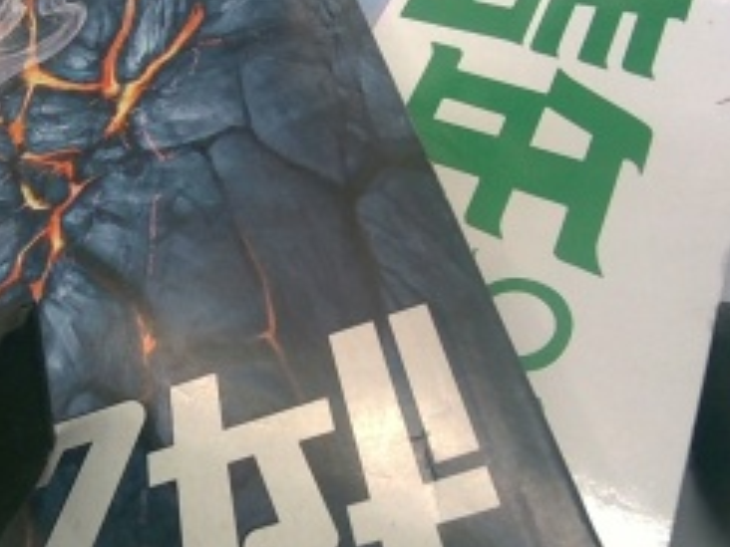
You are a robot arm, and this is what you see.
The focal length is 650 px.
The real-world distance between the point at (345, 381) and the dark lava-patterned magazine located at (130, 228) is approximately 50 mm.
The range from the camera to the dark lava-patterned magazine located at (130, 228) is 111 mm.
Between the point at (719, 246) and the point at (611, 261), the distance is 15 mm.
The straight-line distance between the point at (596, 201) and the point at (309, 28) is 66 mm.
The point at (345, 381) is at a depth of 87 mm.
